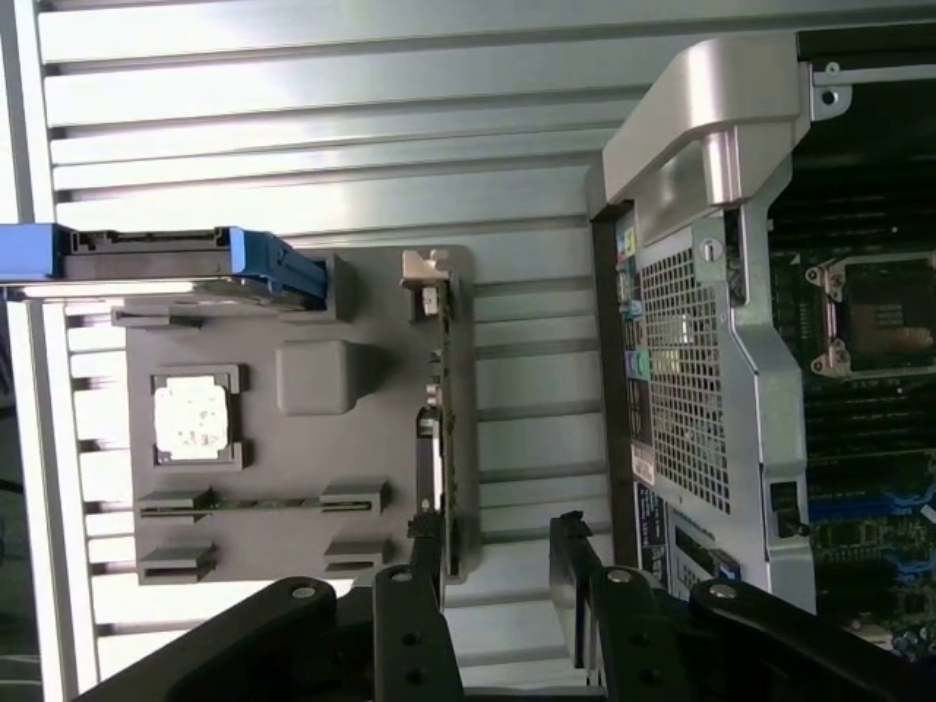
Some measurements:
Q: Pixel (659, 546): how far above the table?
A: 15 mm
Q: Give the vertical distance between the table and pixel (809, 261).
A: 15 mm
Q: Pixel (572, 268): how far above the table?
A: 0 mm
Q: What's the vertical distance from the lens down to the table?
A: 367 mm
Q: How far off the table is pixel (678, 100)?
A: 152 mm
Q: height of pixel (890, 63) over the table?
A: 164 mm
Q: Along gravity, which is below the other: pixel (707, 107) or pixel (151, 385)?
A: Pixel (151, 385)
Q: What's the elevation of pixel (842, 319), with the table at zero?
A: 16 mm
